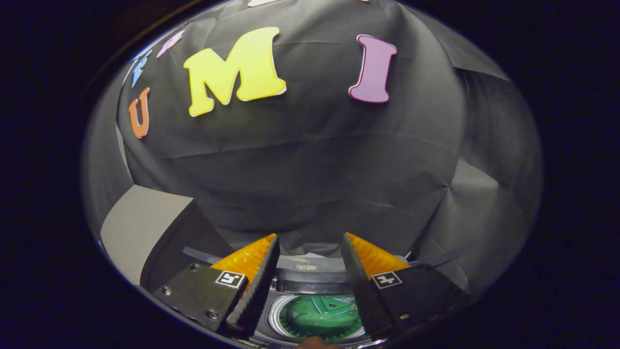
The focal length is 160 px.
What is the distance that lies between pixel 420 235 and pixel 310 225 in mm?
542

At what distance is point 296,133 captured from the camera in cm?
46.4

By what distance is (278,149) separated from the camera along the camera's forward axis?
1.644 feet

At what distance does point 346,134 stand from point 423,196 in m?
0.39

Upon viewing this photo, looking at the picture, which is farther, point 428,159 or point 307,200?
point 307,200

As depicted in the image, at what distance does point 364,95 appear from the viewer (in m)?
0.38

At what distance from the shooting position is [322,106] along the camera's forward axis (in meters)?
0.41

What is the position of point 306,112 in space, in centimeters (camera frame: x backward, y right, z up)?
(-41.7, -2.3, 22.6)

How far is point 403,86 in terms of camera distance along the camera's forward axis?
0.34 metres

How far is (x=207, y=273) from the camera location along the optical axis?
60 millimetres

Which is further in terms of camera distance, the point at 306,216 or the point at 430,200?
the point at 306,216

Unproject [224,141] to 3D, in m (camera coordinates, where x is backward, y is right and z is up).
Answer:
(-0.469, -0.307, 0.154)

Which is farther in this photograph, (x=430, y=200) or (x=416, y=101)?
(x=430, y=200)

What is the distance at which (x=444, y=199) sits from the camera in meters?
0.42

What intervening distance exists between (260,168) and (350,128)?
0.35m

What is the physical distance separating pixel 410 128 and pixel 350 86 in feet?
0.81

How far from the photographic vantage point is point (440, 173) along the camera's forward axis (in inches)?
16.57
